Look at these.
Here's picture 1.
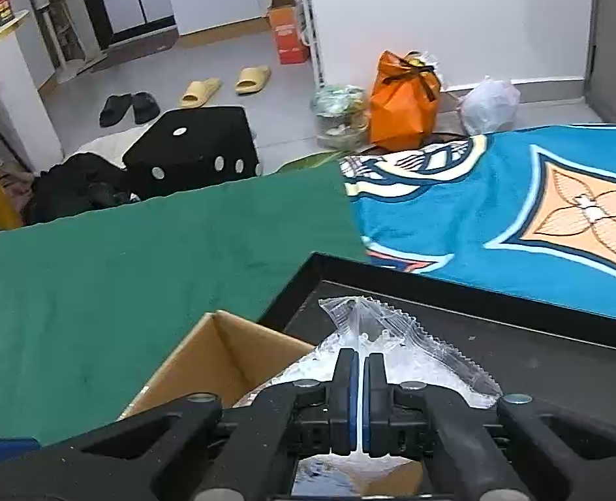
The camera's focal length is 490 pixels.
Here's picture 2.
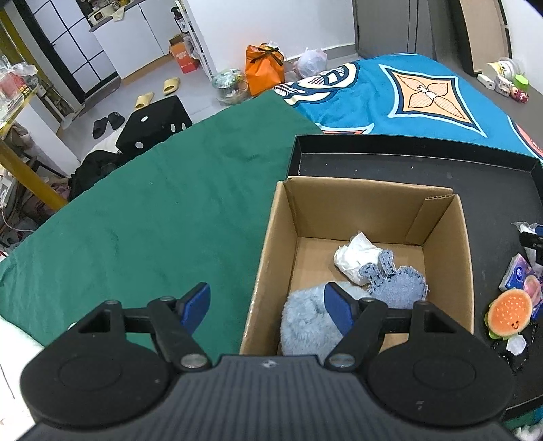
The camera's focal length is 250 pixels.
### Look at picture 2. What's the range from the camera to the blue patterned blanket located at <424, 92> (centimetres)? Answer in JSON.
{"result_cm": 36}

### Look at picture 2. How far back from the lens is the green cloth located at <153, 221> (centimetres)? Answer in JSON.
{"result_cm": 36}

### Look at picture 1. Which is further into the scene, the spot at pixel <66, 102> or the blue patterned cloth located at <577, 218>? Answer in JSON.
{"result": "spot at pixel <66, 102>"}

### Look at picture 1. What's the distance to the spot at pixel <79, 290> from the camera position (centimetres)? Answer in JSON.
{"result_cm": 54}

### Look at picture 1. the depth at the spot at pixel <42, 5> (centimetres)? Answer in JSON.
{"result_cm": 241}

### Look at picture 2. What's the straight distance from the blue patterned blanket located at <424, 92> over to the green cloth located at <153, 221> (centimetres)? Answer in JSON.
{"result_cm": 53}

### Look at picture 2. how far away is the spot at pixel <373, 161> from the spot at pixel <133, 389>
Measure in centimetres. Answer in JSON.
{"result_cm": 35}

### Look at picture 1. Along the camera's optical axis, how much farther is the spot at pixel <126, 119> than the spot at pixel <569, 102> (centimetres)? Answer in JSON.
{"result_cm": 49}

